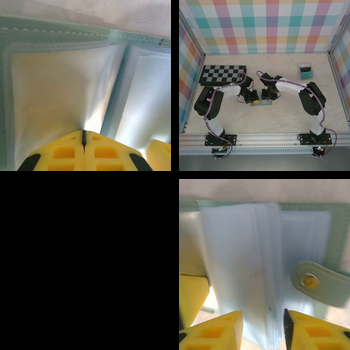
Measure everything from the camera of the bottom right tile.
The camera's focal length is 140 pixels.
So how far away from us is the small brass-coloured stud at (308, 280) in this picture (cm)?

9.0 centimetres

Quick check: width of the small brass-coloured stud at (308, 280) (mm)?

12 millimetres

